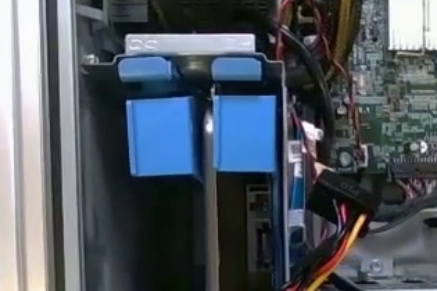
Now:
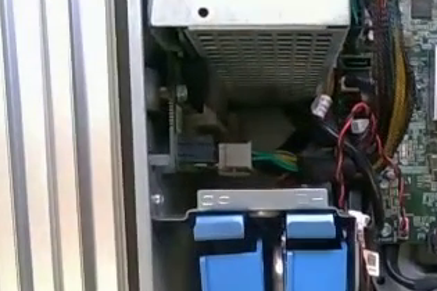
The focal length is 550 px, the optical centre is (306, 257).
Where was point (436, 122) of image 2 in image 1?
[392, 52]
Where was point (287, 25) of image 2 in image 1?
out of view
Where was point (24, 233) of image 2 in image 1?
out of view
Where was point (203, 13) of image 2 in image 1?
out of view
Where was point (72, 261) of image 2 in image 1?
[34, 197]
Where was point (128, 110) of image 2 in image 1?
out of view
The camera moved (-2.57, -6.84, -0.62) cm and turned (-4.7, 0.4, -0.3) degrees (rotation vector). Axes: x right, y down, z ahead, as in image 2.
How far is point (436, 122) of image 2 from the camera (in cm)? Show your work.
Same point in image 1: (392, 52)
Lens distortion: small
Without the rotation = (392, 52) rotated by (4.7, -0.4, 0.3) degrees = (392, 0)
Shift in y = 0 − 122 = -122 px
Pixels from centre = 0 − 257 = -257 px
Depth = (focal length × move down − pixels from centre × move ahead) / shift = (550 × (-6.84) − (-257) × (-0.62)) / (-122) = (-3762 − 159.34) / (-122) = -3921.34 / (-122) = 32.1 cm
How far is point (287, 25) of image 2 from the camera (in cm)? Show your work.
Same point in image 1: out of view, so can't triangulate
Depth by eye ≈ 17.2 cm
